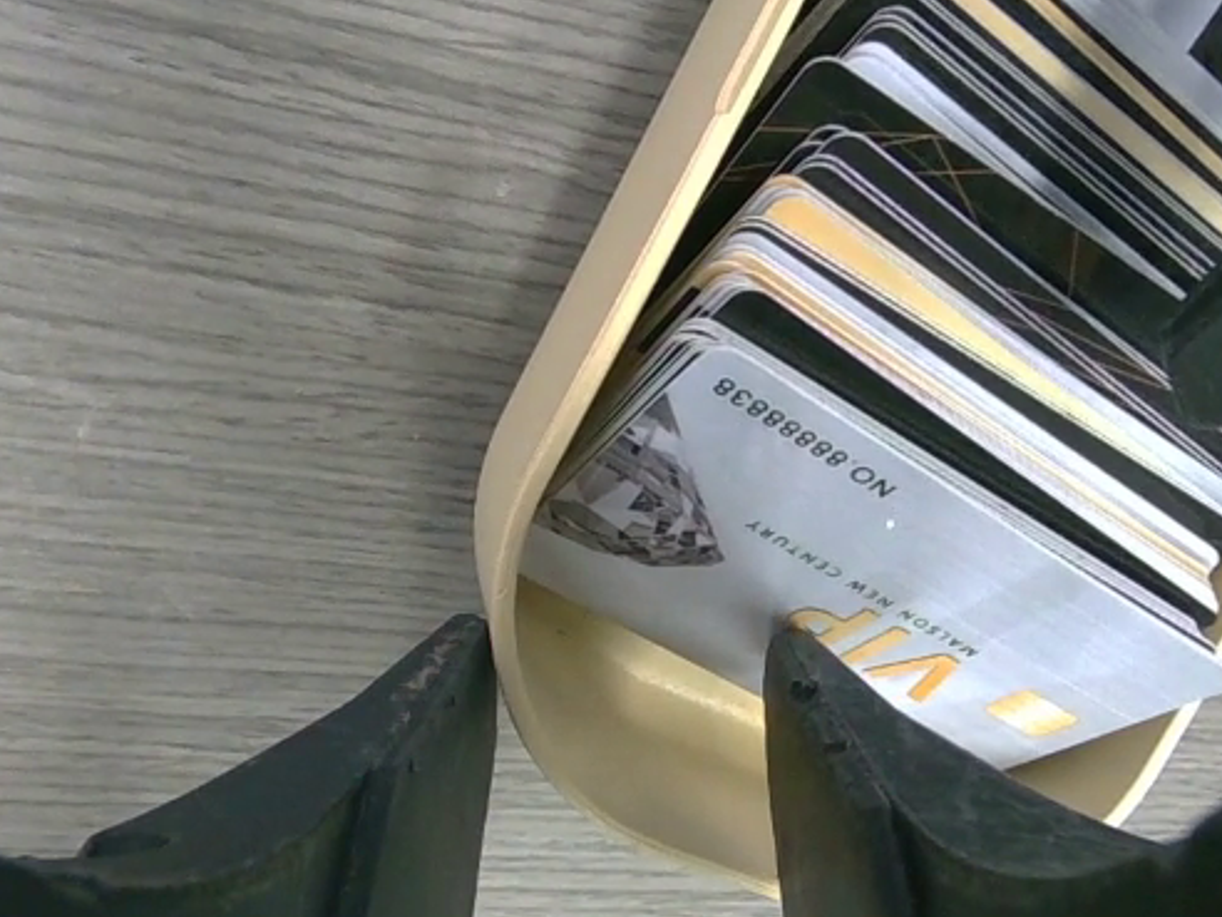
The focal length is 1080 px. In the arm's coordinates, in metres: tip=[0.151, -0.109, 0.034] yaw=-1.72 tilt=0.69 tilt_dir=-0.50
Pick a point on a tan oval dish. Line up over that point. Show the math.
Tan oval dish: at (639, 729)
Going straight down, the gripper lands at: (614, 637)
Gap right in the picture ≈ 0.002 m
Gap up in the picture ≈ -0.011 m
Picture right, in the arm's axes = (cos(yaw), sin(yaw)) = (cos(-1.72), sin(-1.72)) = (-0.149, -0.989)
Picture up, in the arm's axes = (-sin(yaw), cos(yaw)) = (0.989, -0.149)
Move = gap right · picture right + gap up · picture up = 0.002 · (-0.149, -0.989) + (-0.011) · (0.989, -0.149) = (-0.011, 0.000) m
Goal = tip + move = (0.151, -0.109) + (-0.011, 0.000) = (0.140, -0.109) m
Distance to move = √((-0.011)² + 0.000²) = 0.011 m
Lined up before moving (within 0.02 m)? 0.011 < 0.02, so yes
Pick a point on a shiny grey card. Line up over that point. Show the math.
Shiny grey card: at (748, 515)
Going straight down, the gripper lands at: (614, 637)
Gap right in the picture ≈ 0.012 m
Gap up in the picture ≈ 0.023 m
Picture right, in the arm's axes = (cos(yaw), sin(yaw)) = (cos(-1.72), sin(-1.72)) = (-0.149, -0.989)
Picture up, in the arm's axes = (-sin(yaw), cos(yaw)) = (0.989, -0.149)
Move = gap right · picture right + gap up · picture up = 0.012 · (-0.149, -0.989) + 0.023 · (0.989, -0.149) = (0.021, -0.015) m
Goal = tip + move = (0.151, -0.109) + (0.021, -0.015) = (0.172, -0.124) m
Distance to move = √(0.021² + (-0.015)²) = 0.026 m
Lined up before moving (within 0.02 m)? 0.026 ≥ 0.02, so no
